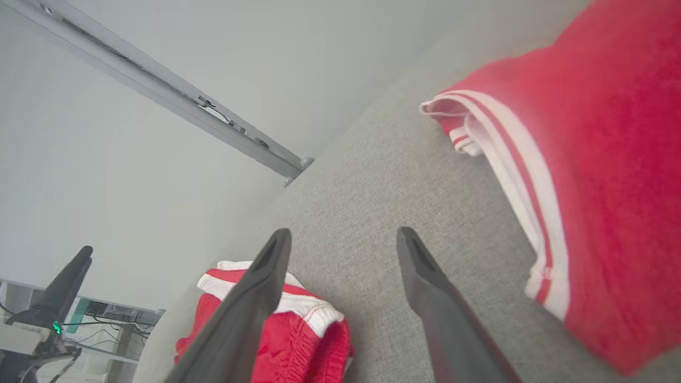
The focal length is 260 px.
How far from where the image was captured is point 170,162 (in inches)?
23.98

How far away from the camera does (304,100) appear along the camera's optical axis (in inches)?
21.17

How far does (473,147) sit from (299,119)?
0.450 metres

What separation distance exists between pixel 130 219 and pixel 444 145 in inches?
32.93

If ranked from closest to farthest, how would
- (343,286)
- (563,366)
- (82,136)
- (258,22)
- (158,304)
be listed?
(563,366) → (343,286) → (258,22) → (82,136) → (158,304)

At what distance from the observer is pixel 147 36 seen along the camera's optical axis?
0.445m

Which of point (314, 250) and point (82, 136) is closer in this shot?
point (314, 250)

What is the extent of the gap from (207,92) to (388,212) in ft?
1.572

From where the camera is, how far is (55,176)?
60.2cm

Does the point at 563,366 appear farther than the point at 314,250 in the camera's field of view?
No

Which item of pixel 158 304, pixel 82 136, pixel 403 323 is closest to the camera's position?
pixel 403 323

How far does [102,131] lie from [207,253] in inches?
17.04

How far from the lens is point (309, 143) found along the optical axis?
610mm

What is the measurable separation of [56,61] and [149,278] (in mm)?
692

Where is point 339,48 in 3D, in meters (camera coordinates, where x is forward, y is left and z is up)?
(0.472, 0.003, 0.298)

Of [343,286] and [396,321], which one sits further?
[343,286]

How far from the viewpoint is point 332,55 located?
0.481m

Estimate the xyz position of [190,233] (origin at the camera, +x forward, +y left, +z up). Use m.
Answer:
(0.775, 0.446, -0.063)

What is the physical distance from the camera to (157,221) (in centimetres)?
73.0

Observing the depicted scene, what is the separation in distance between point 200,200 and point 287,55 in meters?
0.434

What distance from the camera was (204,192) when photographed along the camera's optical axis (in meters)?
0.678

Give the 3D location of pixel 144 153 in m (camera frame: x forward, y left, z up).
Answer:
(0.588, 0.447, 0.133)

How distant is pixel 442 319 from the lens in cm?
7.1
